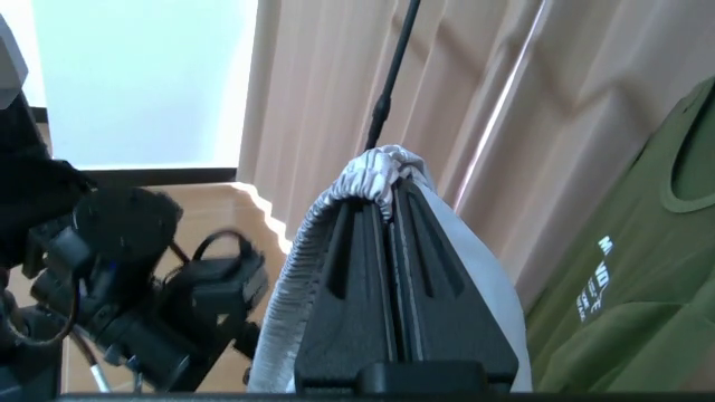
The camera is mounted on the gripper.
Check: the spot at x=172, y=85 nearer than 1 m to camera? True or false?
=> false
Can you tell how far the spot at x=200, y=228 is from the camera? Round it. Use a full sentence.
=> From where the picture was taken, the spot at x=200, y=228 is about 1.6 m away.
Is the spot at x=446, y=44 in front of the spot at x=669, y=75, as seen from the camera? True or false?
=> false
Do you think the spot at x=140, y=159 or the spot at x=295, y=208 is closer to the camera? Use a full sentence.
=> Out of the spot at x=140, y=159 and the spot at x=295, y=208, closest to the camera is the spot at x=295, y=208.
What's the range from the camera to the spot at x=429, y=117? Round it. Use a full sentence.
=> Judging by eye, the spot at x=429, y=117 is 0.9 m from the camera.
Between the spot at x=429, y=117 and the spot at x=172, y=85, what's the distance? Round it. Use a full sentence.
=> A string stretched from the spot at x=429, y=117 to the spot at x=172, y=85 would measure 1.3 m.
Could you tell me how far apart the spot at x=669, y=75 and the spot at x=200, y=228 really are? Round it. Use a full sentence.
=> The 3D distance between the spot at x=669, y=75 and the spot at x=200, y=228 comes to 1.6 m.
What distance is there between the spot at x=446, y=44 and the spot at x=295, y=208? Round it. Use a full sentence.
=> The distance from the spot at x=446, y=44 to the spot at x=295, y=208 is 0.9 m.
